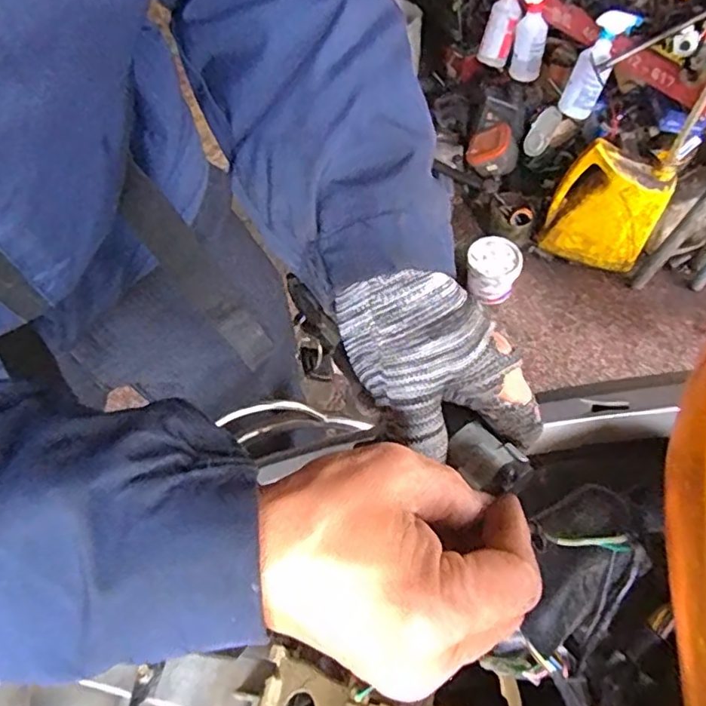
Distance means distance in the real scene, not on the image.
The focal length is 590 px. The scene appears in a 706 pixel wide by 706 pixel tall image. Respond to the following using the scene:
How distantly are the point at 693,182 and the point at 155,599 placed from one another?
1.404 meters

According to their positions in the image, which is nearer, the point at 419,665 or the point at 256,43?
the point at 419,665

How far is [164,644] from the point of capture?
8.24 inches

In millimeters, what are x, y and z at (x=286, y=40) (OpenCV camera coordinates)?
(-30, -143, 266)

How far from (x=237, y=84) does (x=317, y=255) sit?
94mm

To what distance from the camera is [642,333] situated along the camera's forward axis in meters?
1.262

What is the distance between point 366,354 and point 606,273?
1.244 metres

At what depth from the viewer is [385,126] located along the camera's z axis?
0.259m

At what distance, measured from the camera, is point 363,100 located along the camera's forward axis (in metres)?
0.256

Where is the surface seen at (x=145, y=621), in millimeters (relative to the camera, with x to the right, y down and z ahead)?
(-68, 89, 204)

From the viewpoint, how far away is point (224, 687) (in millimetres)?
453

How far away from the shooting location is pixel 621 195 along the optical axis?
1.177m

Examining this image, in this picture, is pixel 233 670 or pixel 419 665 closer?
pixel 419 665

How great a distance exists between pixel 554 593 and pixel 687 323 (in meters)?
1.186

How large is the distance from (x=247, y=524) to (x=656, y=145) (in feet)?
4.512

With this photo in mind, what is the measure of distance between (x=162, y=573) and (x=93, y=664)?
0.137 feet

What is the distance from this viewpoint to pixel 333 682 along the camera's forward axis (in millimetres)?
395

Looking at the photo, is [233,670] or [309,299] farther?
[233,670]

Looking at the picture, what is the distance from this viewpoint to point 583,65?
1191mm

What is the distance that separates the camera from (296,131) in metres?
0.259

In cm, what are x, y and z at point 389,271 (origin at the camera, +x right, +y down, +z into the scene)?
(1.6, -3.5, 25.0)

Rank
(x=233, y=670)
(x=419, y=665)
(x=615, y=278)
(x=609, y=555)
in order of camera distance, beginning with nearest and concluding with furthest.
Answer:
(x=419, y=665)
(x=609, y=555)
(x=233, y=670)
(x=615, y=278)

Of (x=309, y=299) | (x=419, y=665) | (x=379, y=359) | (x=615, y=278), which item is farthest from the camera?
(x=615, y=278)
